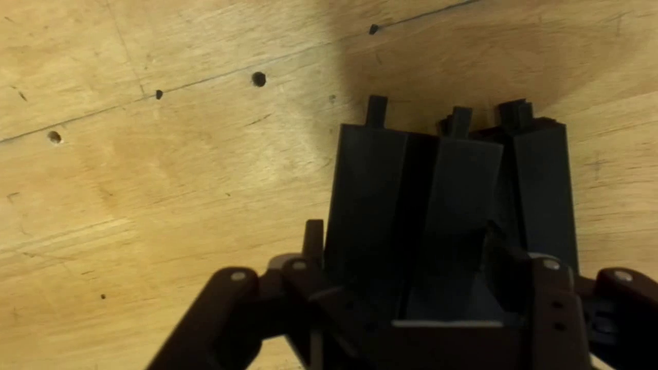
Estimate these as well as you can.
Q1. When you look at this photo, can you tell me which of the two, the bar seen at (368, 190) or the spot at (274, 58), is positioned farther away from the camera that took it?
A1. spot at (274, 58)

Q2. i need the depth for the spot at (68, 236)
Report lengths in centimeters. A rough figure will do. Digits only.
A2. 30

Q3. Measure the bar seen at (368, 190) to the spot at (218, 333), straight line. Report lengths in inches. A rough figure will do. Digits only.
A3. 3

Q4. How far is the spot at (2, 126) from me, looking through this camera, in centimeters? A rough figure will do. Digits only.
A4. 28

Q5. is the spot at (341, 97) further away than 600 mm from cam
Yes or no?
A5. no

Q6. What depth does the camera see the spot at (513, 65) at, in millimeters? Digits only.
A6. 223

